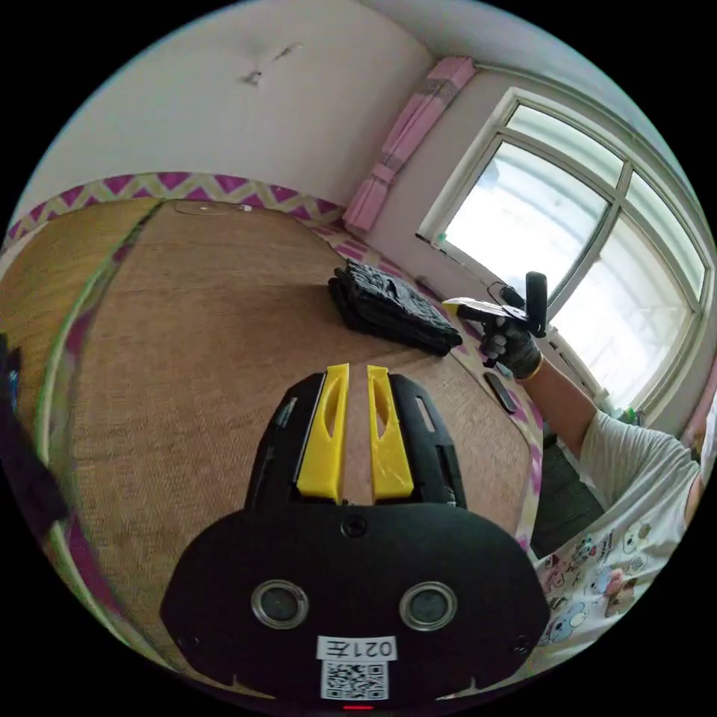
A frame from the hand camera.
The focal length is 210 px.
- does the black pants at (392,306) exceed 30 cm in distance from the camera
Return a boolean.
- True
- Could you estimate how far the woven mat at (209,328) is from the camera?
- I'd estimate 30.8 cm.
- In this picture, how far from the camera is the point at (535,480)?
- I'd estimate 43.1 cm.
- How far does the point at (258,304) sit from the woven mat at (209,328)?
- I'd say 13.7 cm.
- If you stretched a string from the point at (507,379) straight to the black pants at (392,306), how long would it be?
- I'd say 77.5 cm.
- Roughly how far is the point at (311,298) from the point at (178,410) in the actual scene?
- Best guess: 42.7 cm.
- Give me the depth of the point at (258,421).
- Roughly 24.9 cm from the viewpoint.
